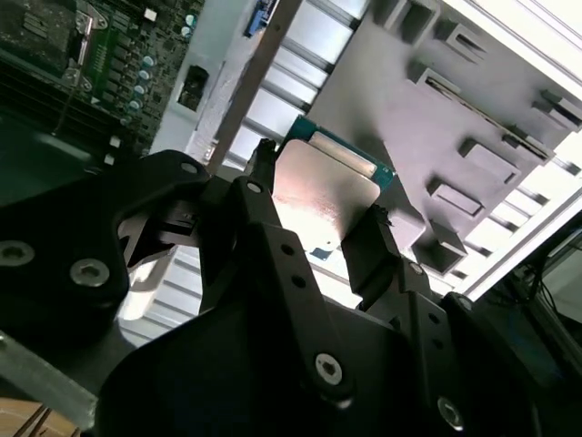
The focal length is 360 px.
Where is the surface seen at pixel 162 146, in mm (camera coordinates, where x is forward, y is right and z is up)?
(179, -63, 35)

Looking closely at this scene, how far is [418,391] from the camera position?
6.8 cm

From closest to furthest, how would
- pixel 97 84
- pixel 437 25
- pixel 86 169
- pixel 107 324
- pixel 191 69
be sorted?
pixel 107 324 < pixel 191 69 < pixel 437 25 < pixel 97 84 < pixel 86 169

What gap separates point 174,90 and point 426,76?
210mm

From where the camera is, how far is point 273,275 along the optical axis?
76 mm

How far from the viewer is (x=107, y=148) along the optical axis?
0.336 meters

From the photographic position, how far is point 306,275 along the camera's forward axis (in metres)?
0.080

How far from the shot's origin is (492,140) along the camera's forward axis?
33.6 centimetres

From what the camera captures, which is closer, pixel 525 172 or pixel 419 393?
pixel 419 393

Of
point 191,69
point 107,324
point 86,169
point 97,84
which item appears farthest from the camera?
point 86,169

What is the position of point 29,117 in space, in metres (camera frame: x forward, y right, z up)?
(0.329, -0.240, 0.091)

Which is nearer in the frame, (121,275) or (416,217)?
(121,275)

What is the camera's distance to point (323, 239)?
0.152 metres

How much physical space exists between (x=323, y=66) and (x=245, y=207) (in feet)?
0.838

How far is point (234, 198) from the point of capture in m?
0.107

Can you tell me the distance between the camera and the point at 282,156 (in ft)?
0.444

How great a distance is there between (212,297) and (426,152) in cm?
30.3

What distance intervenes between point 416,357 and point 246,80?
28.0 cm

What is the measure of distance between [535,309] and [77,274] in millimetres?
1326

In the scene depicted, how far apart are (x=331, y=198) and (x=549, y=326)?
4.036 feet

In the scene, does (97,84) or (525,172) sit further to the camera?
(525,172)

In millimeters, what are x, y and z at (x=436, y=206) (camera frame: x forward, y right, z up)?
(376, 154, 11)

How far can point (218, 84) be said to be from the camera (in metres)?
0.165
